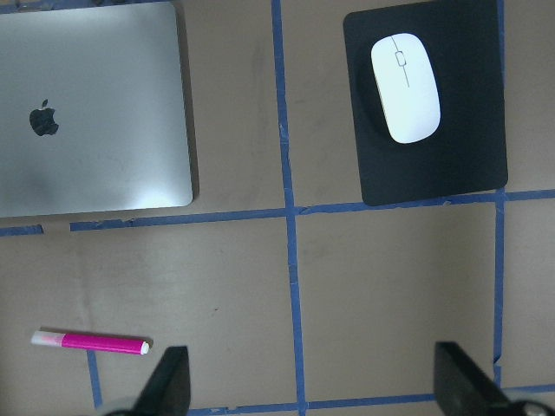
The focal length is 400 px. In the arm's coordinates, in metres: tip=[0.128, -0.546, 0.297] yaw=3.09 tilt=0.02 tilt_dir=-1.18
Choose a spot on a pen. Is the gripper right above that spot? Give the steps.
Pen: pixel (89, 341)
Going straight down, the gripper lands at: (292, 238)
Offset right in the image ≈ -0.238 m
Offset up in the image ≈ -0.117 m
Image right, in the arm's axes = (cos(yaw), sin(yaw)) = (cos(3.09), sin(3.09)) = (-0.999, 0.052)
Image up, in the arm's axes = (-sin(yaw), cos(yaw)) = (-0.052, -0.999)
Move = offset right × image right + offset up × image up = -0.238 × (-0.999, 0.052) + (-0.117) × (-0.052, -0.999) = (0.244, 0.105) m
Goal = tip + move = (0.128, -0.546) + (0.244, 0.105) = (0.372, -0.441) m
Distance to move = √(0.244² + 0.105²) = 0.266 m
Lined up (within 0.02 m)? 0.266 ≥ 0.02, so no
